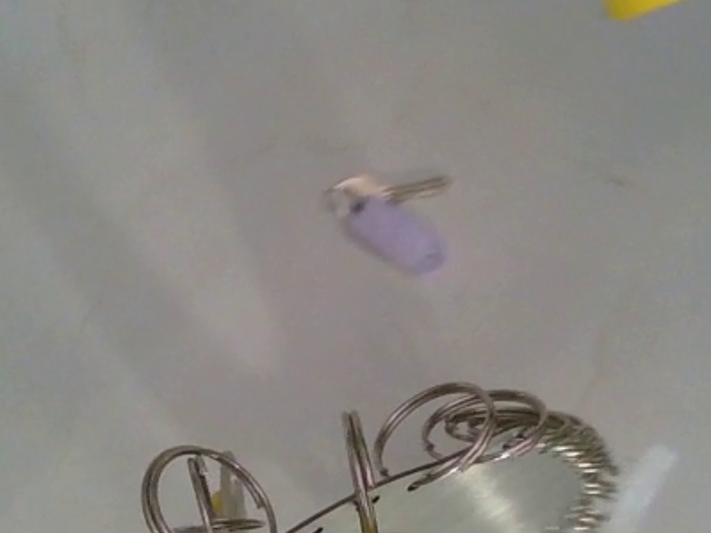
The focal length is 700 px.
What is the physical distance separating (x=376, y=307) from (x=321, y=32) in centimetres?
14.5

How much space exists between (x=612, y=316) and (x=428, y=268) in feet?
0.275

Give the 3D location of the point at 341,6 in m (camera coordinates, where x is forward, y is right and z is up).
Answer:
(0.358, -0.007, 0.129)

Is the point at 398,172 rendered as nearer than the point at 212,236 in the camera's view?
No

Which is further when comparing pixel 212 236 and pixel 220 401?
pixel 212 236

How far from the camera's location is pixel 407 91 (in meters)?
0.341

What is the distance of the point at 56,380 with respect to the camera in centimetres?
26.4

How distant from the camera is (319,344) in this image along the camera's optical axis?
28.3 cm

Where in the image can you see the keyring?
(519, 448)

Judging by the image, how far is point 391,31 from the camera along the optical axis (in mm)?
356

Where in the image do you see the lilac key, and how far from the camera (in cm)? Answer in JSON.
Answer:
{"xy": [394, 229], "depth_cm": 30.8}

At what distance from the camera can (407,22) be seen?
1.179 feet

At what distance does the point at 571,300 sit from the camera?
30.6 cm

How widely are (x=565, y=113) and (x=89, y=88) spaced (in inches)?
8.83

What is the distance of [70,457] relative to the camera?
253mm

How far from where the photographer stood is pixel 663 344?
0.992 ft

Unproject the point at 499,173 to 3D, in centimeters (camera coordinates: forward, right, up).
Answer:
(32.8, 6.7, 4.3)

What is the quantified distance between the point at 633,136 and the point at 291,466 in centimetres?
23.0

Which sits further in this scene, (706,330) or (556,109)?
(556,109)
